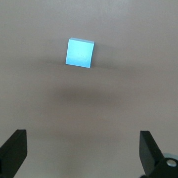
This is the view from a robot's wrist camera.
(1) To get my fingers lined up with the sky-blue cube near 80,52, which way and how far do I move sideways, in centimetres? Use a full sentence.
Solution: Taken left-right from the claw, the sky-blue cube near 80,52 is located 2.7 centimetres left.
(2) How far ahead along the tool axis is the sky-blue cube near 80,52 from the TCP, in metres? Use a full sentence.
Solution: The approach depth from the fingertips to the sky-blue cube near 80,52 is about 0.298 metres.
